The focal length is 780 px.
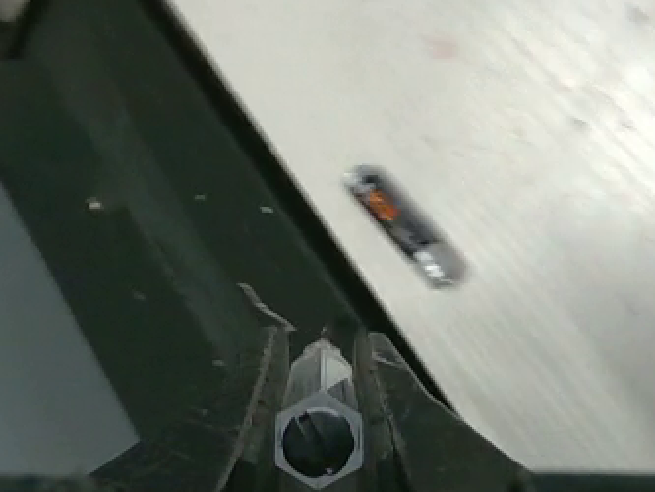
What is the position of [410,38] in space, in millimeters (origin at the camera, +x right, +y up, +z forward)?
(23, 58, 216)

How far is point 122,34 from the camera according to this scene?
30.2 cm

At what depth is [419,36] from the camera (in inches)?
8.42

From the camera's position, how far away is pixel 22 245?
37.5 centimetres

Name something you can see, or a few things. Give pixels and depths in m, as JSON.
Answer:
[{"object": "dark battery", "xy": [406, 227], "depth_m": 0.224}]

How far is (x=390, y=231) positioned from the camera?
228mm

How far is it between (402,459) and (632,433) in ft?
0.409

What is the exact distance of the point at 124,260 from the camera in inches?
12.50

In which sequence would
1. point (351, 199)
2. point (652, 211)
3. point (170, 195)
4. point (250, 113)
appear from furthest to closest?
point (170, 195) > point (250, 113) > point (351, 199) > point (652, 211)

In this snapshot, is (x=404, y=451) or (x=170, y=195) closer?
(x=404, y=451)

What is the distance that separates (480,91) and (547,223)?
0.039m

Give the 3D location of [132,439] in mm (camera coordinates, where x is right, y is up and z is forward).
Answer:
(-84, -83, 332)

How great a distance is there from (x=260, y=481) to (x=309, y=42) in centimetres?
18.2

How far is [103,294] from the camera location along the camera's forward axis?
13.00 inches

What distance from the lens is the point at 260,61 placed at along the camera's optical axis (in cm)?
25.6

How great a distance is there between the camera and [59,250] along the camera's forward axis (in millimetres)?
351

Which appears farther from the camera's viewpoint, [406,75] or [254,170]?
[254,170]

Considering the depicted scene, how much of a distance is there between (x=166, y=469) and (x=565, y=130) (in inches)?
5.59
